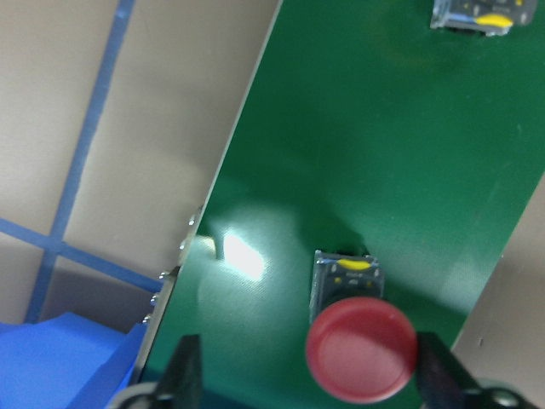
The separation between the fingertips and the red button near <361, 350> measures 2.3 cm.
